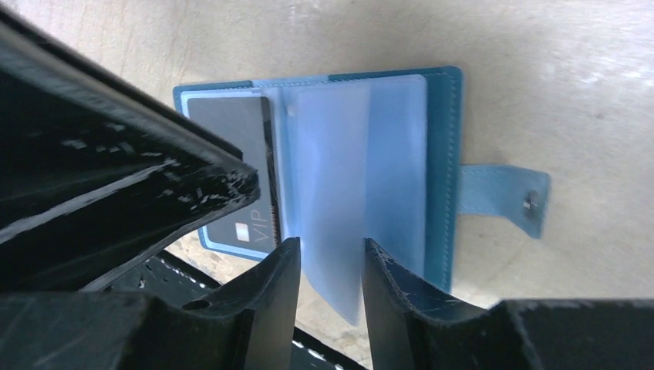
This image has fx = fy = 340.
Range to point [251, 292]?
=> 8.2 centimetres
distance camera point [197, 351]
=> 4.2 centimetres
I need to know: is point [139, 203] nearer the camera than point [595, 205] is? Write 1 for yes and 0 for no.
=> 1
